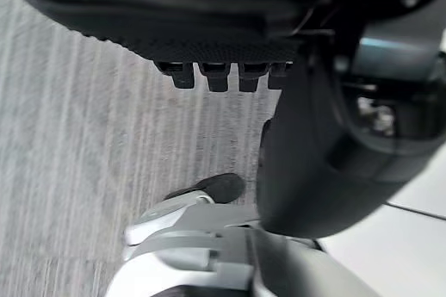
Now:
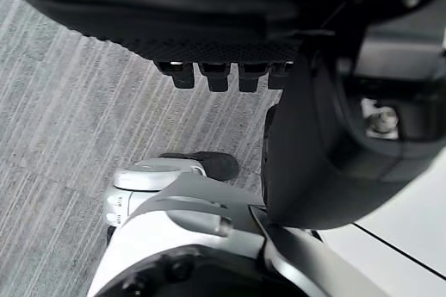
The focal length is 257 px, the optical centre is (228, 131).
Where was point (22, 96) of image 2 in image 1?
[24, 188]
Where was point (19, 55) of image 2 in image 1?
[10, 152]
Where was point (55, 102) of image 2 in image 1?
[54, 182]
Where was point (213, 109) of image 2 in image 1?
[200, 136]
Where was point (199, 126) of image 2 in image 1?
[192, 157]
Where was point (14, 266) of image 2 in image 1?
out of view
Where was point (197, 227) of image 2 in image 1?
moved
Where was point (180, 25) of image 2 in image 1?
on the gripper
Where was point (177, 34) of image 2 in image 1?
on the gripper
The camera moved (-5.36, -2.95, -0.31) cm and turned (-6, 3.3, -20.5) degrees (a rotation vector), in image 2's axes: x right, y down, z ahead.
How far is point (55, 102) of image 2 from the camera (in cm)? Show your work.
Match in image 1: (54, 182)
Lens distortion: small
With the camera's turn undone = (54, 182) rotated by (6, -3.3, 20.5) degrees = (30, 88)
Parallax in x = 30 - 55 = -25 px
Pixels from centre = 30 - 228 = -198 px
Depth = (focal length · move right - pixels from centre · move ahead) / parallax = (257 · (-5.36) - (-198) · (-0.31)) / (-25) = (-1377.52 - 61.38) / (-25) = -1438.9 / (-25) = 57.6 cm
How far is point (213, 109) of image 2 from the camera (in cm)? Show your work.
Match in image 1: (200, 136)
Lens distortion: small
With the camera's turn undone = (200, 136) rotated by (6, -3.3, 20.5) degrees = (190, 97)
Parallax in x = 190 - 213 = -23 px
Pixels from centre = 190 - 228 = -38 px
Depth = (focal length · move right - pixels from centre · move ahead) / parallax = (257 · (-5.36) - (-38) · (-0.31)) / (-23) = (-1377.52 - 11.78) / (-23) = -1389.3 / (-23) = 60.4 cm
